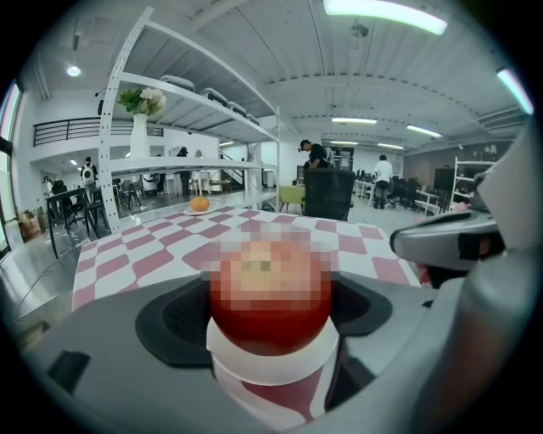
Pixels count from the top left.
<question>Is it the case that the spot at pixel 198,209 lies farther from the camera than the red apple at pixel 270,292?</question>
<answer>Yes</answer>
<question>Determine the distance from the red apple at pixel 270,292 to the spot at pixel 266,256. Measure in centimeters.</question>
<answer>Roughly 2.1 cm in a straight line.</answer>
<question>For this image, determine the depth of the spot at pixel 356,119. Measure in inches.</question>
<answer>I'd estimate 100.3 in.</answer>
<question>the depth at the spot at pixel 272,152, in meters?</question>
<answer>Somewhere near 4.912 m.</answer>
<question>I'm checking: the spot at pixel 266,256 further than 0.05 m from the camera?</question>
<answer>Yes</answer>
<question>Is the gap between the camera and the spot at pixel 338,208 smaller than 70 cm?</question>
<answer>No</answer>
